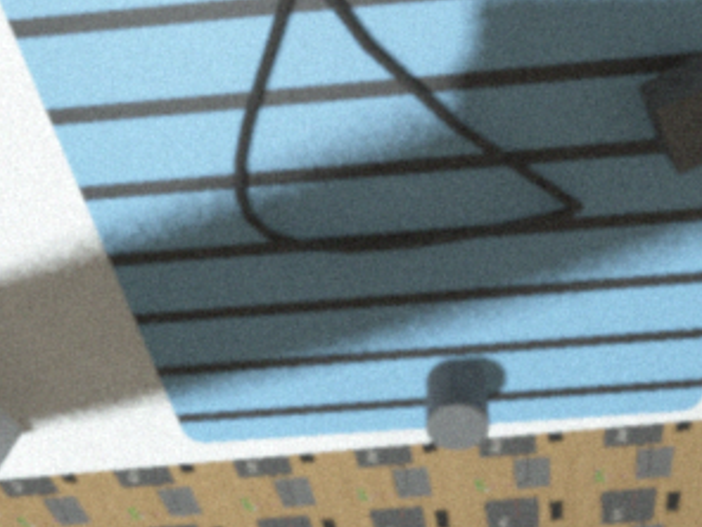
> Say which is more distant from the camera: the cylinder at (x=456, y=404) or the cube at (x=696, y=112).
the cylinder
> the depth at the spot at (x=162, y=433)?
37.9 cm
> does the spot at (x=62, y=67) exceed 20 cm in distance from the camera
yes
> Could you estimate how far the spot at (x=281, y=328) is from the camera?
33.2 cm
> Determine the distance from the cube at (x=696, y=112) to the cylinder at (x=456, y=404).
15.5 cm
